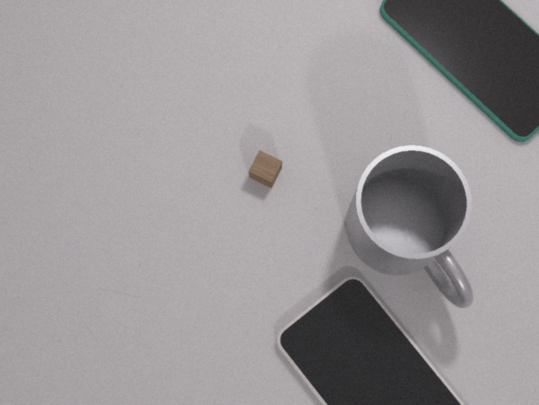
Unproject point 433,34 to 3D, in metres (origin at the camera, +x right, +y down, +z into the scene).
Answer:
(0.118, -0.121, 0.661)

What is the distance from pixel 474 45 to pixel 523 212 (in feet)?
0.408

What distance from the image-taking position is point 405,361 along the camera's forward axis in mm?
612

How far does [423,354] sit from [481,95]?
0.188 metres

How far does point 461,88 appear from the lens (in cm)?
65.4

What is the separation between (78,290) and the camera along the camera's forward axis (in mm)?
631

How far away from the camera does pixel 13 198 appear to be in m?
0.644

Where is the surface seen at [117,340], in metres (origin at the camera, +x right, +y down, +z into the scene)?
(-0.104, 0.094, 0.623)

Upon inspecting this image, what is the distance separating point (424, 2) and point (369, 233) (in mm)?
203

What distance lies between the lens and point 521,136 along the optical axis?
64.5 centimetres

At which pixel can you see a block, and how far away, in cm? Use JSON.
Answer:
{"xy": [265, 169], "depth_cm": 62.8}

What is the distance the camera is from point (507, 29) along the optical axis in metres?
0.661

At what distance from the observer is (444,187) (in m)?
0.608

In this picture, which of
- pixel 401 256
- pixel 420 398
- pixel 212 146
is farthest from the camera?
pixel 212 146

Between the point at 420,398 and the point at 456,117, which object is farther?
the point at 456,117

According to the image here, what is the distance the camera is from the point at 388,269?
61.2 centimetres

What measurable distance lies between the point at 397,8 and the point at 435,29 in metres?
0.032

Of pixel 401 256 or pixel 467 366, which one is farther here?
pixel 467 366
